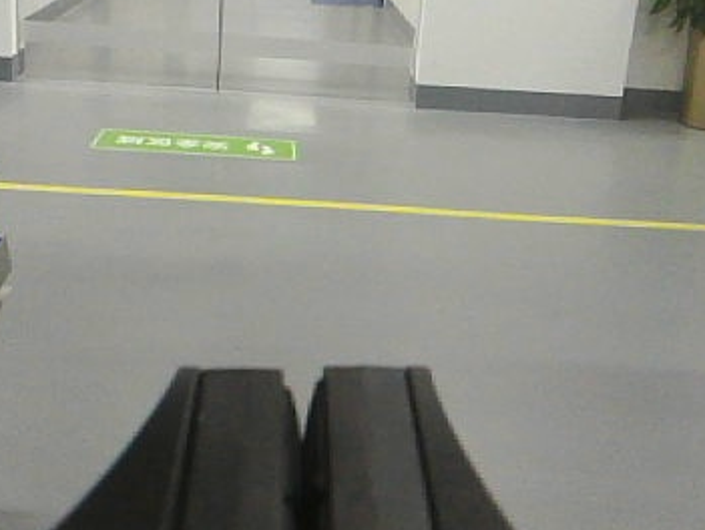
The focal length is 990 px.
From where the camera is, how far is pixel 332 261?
2.714m

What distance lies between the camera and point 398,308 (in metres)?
2.477

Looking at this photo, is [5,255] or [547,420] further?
[547,420]

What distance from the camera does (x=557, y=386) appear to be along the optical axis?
2190mm

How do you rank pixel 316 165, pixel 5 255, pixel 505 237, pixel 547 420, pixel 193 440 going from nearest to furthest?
pixel 193 440
pixel 5 255
pixel 547 420
pixel 505 237
pixel 316 165

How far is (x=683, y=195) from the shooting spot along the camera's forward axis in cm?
352.0

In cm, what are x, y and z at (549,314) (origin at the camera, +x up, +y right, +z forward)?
(-11.8, 48.9, 252.9)

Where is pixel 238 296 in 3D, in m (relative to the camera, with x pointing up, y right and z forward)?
(-0.077, -0.281, 2.448)

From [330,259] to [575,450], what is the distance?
967 mm

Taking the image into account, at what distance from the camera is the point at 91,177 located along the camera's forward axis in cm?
322.9

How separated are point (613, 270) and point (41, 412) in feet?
5.395

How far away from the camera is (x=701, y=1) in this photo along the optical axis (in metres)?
4.342

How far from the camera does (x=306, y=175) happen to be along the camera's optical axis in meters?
3.421

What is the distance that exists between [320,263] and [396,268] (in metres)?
0.208

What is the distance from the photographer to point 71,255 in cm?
259.4

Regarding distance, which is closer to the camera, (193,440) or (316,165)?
(193,440)

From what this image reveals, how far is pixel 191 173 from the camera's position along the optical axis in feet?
10.991

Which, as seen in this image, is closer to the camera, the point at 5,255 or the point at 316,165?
the point at 5,255

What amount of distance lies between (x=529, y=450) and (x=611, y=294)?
83.7 centimetres

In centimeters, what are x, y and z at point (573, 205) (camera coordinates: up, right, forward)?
(20.1, 73.5, 333.7)

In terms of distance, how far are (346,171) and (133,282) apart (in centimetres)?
119.9

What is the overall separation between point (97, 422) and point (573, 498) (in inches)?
34.33

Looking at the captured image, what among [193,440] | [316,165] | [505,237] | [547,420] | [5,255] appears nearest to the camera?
[193,440]
